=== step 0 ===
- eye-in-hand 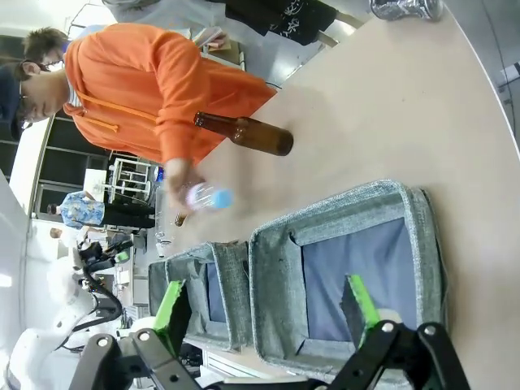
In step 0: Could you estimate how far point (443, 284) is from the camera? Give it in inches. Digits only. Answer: 10.6
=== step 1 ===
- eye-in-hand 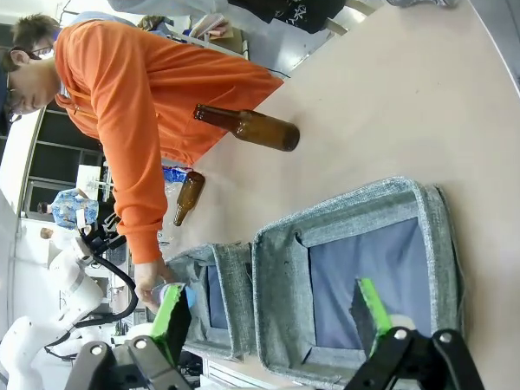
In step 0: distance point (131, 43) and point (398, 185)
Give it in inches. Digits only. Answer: 27.4
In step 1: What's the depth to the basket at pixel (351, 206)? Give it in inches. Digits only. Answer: 14.2
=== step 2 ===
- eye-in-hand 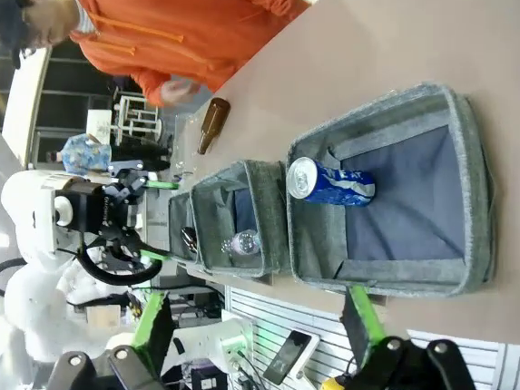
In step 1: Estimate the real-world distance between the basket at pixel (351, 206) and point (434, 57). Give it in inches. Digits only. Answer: 9.0
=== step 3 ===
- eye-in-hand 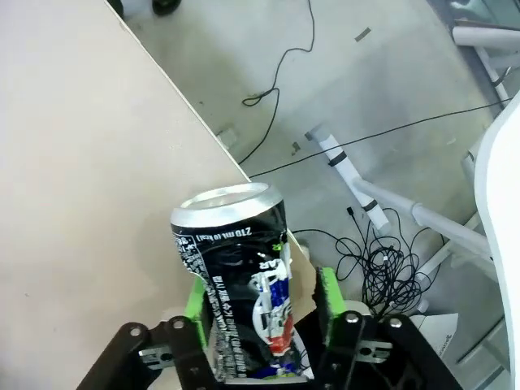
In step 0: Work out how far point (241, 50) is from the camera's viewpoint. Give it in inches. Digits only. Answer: 111.4
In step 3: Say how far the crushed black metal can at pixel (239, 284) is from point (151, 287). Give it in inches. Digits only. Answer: 3.2
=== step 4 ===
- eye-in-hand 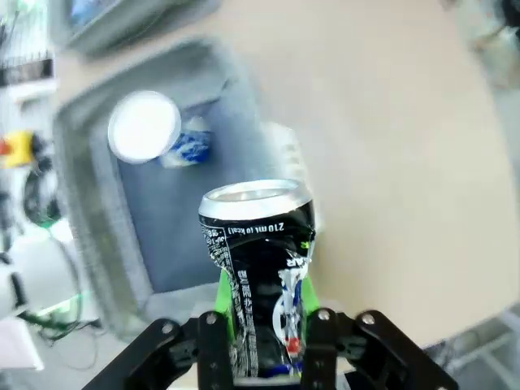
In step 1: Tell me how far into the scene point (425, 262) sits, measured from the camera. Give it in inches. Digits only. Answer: 12.5
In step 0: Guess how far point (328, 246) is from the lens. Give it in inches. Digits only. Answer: 17.5
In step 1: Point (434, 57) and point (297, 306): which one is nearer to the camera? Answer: point (434, 57)
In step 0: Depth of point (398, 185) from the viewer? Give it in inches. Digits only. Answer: 10.9
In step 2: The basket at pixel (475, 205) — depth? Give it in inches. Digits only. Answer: 10.5
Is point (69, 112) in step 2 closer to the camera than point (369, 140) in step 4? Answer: Nope
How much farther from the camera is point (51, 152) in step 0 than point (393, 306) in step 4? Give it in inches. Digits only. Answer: 210.5
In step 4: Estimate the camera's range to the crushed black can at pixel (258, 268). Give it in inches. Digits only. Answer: 4.3
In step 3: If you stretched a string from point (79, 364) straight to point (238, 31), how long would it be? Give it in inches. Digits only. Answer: 41.7
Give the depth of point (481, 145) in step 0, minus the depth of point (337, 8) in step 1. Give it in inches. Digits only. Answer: -44.5
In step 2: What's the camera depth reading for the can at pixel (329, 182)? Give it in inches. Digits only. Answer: 15.6
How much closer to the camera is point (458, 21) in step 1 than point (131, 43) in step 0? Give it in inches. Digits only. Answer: 12.4
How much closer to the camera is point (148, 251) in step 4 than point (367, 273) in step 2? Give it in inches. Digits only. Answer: 4.6
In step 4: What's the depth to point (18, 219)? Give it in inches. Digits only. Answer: 19.5
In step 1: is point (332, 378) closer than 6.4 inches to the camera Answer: Nope
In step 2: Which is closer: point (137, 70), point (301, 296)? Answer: point (301, 296)
